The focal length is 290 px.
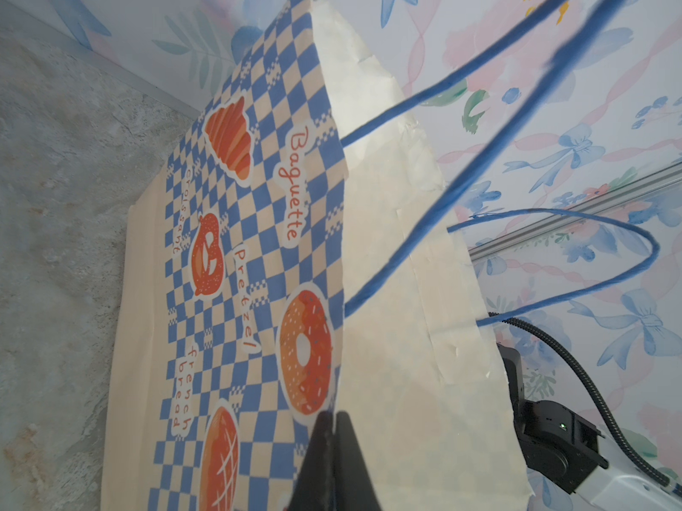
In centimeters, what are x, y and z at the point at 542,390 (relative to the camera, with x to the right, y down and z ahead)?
(55.9, 35.3, 79.5)

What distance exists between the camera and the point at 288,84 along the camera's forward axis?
142mm

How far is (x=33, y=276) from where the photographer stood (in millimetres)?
249

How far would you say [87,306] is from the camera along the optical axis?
0.875ft

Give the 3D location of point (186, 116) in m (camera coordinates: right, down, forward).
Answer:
(-0.227, -0.192, 0.420)

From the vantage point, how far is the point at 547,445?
33.5 centimetres

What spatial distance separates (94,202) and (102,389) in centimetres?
17.9

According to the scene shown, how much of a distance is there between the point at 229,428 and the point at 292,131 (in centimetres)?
13.8

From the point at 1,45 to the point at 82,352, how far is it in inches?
12.33

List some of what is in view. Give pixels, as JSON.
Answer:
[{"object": "blue cord handles", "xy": [440, 209]}]

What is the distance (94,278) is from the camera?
27.8 centimetres

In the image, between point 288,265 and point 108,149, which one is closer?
point 288,265

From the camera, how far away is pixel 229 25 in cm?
36.9

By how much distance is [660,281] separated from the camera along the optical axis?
0.691 m

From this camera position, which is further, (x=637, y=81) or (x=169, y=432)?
(x=637, y=81)

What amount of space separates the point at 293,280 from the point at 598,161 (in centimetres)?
84.6

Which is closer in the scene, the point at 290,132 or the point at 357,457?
the point at 357,457

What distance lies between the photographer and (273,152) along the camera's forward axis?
5.68 inches
